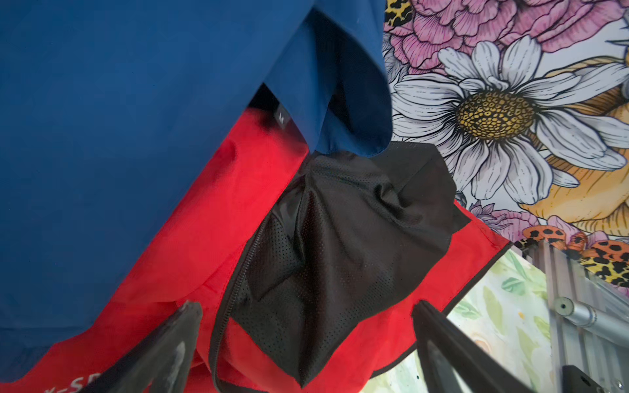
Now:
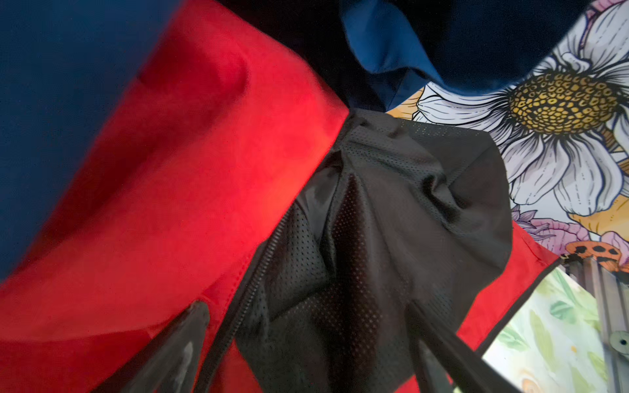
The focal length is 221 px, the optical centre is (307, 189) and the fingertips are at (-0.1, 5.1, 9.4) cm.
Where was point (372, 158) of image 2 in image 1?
[334, 176]
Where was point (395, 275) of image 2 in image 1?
[348, 260]
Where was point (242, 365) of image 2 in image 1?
[238, 327]
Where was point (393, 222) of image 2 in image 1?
[346, 221]
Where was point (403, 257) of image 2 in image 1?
[354, 246]
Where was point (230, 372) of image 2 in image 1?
[231, 335]
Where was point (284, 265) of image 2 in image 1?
[268, 257]
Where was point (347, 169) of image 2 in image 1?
[308, 188]
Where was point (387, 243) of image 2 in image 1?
[340, 237]
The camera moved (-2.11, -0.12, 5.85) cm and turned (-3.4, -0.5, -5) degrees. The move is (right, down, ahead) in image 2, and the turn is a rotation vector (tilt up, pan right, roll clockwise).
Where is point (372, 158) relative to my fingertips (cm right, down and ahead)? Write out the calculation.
Same point in image 1: (334, 176)
Lens distortion: small
Without the rotation = (334, 176) rotated by (3.4, 0.5, 5) degrees = (338, 165)
Shift in x = 338 - 372 = -34 px
Pixels from centre = 338 - 307 = 31 px
Depth = (focal length * move right - pixels from centre * move ahead) / shift = (221 * (-2.11) - 31 * 5.85) / (-34) = (-466.31 - 181.35) / (-34) = -647.66 / (-34) = 19.0 cm
Right of the camera: about 5.6 cm
Down from the camera: about -2.5 cm
Offset = (right, down, depth) - fingertips = (5.6, -2.5, 19.0) - (-0.1, 5.1, 9.4) = (5.7, -7.6, 9.6) cm
Would closing now pinch that exact spot? no
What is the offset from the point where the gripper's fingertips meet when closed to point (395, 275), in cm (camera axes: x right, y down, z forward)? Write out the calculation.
Same point in image 1: (348, 260)
Lens distortion: small
Without the rotation = (348, 260) rotated by (3.4, 0.5, 5) degrees = (344, 249)
Shift in x = 344 - 395 = -51 px
Pixels from centre = 344 - 307 = 37 px
Depth = (focal length * move right - pixels from centre * move ahead) / shift = (221 * (-2.11) - 37 * 5.85) / (-51) = (-466.31 - 216.45) / (-51) = -682.76 / (-51) = 13.4 cm
Right of the camera: about 5.4 cm
Down from the camera: about 4.9 cm
Offset = (right, down, depth) - fingertips = (5.4, 4.9, 13.4) - (-0.1, 5.1, 9.4) = (5.5, -0.2, 4.0) cm
Would closing now pinch that exact spot? no
